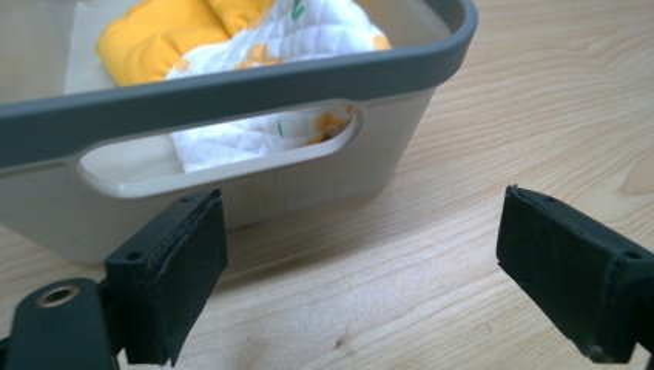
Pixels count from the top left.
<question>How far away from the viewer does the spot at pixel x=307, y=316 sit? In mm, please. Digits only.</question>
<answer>140</answer>
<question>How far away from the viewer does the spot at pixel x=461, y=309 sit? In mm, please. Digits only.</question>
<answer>146</answer>
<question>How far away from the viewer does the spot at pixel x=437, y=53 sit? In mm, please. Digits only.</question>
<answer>102</answer>
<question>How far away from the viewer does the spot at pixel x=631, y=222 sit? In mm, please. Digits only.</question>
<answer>181</answer>
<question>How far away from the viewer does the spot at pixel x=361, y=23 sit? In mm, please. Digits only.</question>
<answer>129</answer>
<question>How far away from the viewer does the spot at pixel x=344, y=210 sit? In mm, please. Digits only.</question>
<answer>172</answer>
